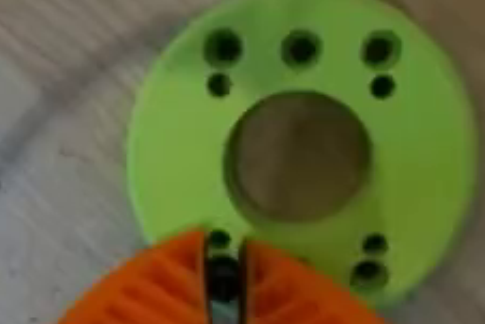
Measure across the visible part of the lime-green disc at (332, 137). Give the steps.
Physical size ~ 8.6 cm
Edge pixels: (143, 85), (476, 178)
Size in the image = sqrt((476 - 143)**2 + (178 - 85)**2) = 346 px
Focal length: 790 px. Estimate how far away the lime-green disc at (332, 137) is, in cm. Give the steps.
Distance = focal length * physical size / size in the image = 790 * 8.6 / 346 = 19.6 cm
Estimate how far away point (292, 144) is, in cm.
21.4
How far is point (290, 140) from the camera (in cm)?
21.4
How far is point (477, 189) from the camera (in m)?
0.215
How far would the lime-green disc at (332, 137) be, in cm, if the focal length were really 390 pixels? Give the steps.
Distance = focal length * physical size / size in the image = 390 * 8.6 / 346 = 9.7 cm
